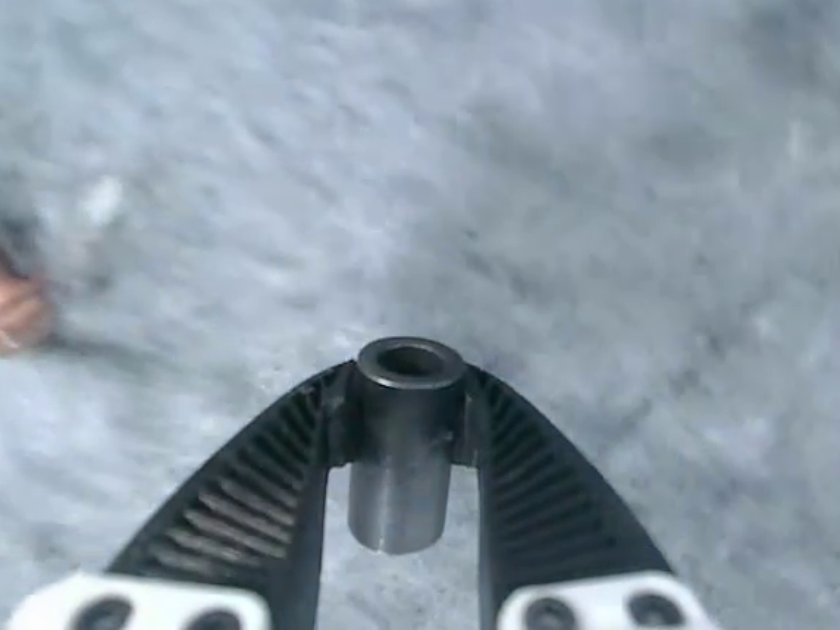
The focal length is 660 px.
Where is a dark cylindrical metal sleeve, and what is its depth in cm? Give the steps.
Position in the image: (408, 379)
Endpoints: (389, 552), (413, 338)
Apparent size = √((413 - 389)² + (552 - 338)²) = 215 px
Actual size ≈ 3.9 cm
Distance = focal length · actual size / apparent size = 660 · 3.9 / 215 = 12.0 cm
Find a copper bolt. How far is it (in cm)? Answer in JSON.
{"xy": [8, 320], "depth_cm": 11.4}
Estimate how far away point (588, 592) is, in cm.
7.7
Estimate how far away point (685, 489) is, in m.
0.142
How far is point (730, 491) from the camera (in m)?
0.142
